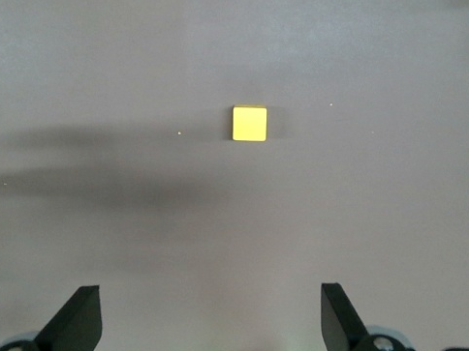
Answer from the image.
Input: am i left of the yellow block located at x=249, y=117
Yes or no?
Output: yes
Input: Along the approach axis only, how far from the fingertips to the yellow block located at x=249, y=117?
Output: Around 40.6 cm forward.
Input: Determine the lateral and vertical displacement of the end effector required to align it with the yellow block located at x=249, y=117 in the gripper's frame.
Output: You'd move 3.5 cm right and 7.0 cm up.
